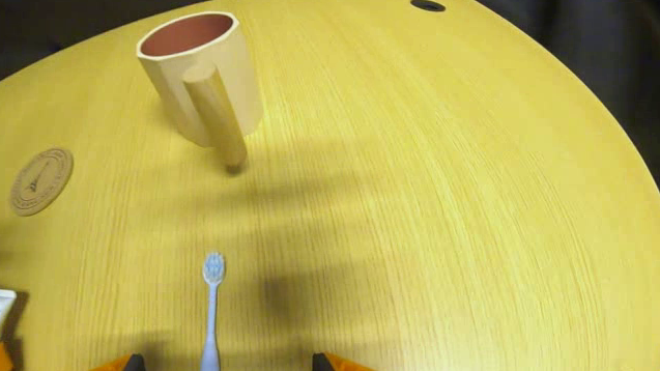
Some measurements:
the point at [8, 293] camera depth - 145 mm
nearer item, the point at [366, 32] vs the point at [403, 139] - The point at [403, 139]
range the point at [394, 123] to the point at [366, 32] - 179 mm
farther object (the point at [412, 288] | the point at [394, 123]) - The point at [394, 123]
